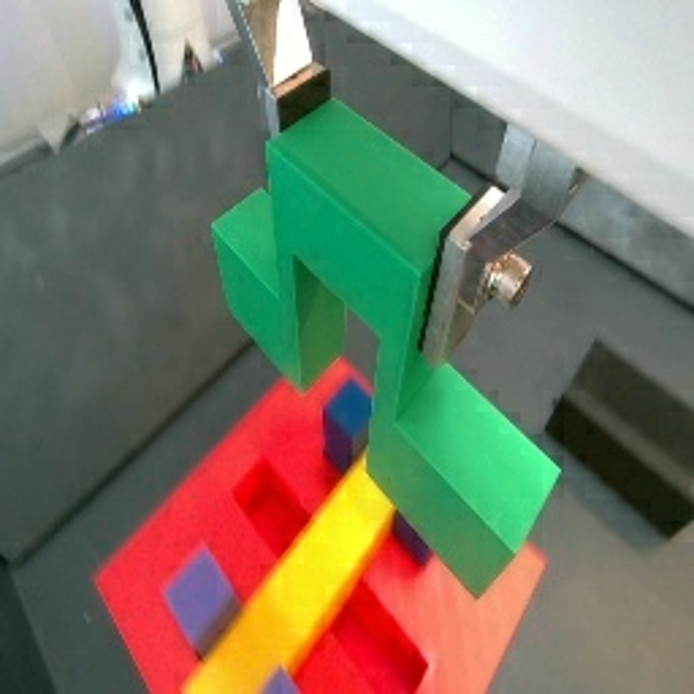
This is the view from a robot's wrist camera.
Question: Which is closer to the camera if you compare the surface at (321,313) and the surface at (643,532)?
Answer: The surface at (321,313).

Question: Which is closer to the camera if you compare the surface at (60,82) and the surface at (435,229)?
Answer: The surface at (435,229).

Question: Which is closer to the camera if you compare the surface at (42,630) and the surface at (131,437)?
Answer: The surface at (42,630).

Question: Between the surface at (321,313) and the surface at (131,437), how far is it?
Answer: It comes to 28.4 cm.

